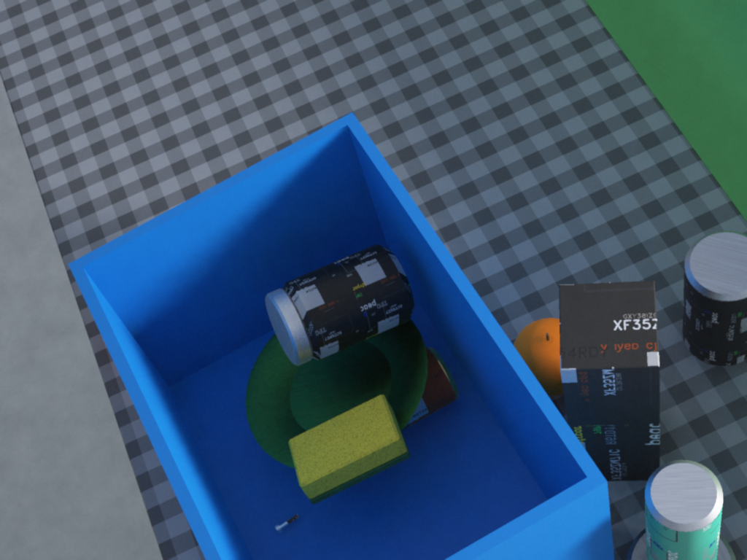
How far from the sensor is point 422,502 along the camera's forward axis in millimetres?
1119

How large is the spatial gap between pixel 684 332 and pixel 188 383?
45.4 centimetres

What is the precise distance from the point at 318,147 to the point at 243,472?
304mm

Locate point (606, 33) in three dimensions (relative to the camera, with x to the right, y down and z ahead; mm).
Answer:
(240, -253, 1348)

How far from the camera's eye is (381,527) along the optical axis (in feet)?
3.656

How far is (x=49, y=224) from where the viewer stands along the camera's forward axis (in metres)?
2.580

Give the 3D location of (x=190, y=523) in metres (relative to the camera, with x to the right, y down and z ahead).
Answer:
(-0.127, 0.169, 0.911)

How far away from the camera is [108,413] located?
2332mm

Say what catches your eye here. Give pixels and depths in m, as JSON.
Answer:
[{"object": "sponge", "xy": [348, 449], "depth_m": 1.033}, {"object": "box", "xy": [612, 375], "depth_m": 0.932}]

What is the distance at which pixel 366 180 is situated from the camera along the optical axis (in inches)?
44.43

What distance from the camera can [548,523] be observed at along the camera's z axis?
34.54 inches

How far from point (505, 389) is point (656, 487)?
144 millimetres

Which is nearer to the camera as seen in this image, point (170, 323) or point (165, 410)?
point (165, 410)

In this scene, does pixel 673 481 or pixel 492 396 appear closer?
pixel 673 481

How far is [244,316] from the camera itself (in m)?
1.198

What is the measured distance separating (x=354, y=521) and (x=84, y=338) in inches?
55.34

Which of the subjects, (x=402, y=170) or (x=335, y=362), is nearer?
(x=335, y=362)

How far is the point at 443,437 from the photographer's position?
114.7cm
